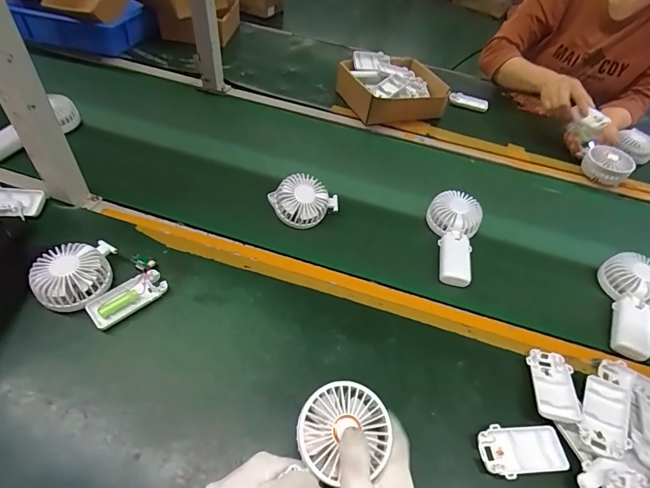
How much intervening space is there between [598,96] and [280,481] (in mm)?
1155

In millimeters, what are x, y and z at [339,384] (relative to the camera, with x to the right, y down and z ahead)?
(15, 139, 384)

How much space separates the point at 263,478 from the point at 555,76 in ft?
3.253

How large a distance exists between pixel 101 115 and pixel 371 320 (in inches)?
27.27

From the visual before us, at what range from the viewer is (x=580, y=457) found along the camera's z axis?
43.4 centimetres

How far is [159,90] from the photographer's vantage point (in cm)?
96.0

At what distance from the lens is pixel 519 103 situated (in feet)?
3.446

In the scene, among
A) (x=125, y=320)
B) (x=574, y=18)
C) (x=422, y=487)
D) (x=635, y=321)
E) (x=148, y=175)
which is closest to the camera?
(x=422, y=487)

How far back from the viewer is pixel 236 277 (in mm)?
558

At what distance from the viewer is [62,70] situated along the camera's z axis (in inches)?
37.29

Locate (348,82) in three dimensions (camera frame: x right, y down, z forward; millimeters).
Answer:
(54, -380, 917)

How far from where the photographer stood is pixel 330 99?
3.120 ft

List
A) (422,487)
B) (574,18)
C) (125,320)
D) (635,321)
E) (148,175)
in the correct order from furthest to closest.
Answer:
1. (574,18)
2. (148,175)
3. (635,321)
4. (125,320)
5. (422,487)

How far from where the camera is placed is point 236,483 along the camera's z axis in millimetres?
340

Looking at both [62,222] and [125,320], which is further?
[62,222]

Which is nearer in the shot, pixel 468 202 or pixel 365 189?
pixel 468 202

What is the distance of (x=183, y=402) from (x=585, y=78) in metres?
1.157

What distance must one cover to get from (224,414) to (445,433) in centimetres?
25.7

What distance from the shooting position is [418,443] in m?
0.442

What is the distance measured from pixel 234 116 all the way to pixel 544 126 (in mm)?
807

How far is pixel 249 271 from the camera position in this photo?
56.9cm

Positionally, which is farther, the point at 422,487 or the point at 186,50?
the point at 186,50

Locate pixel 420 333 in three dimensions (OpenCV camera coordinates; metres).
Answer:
(0.129, 0.121, 0.524)
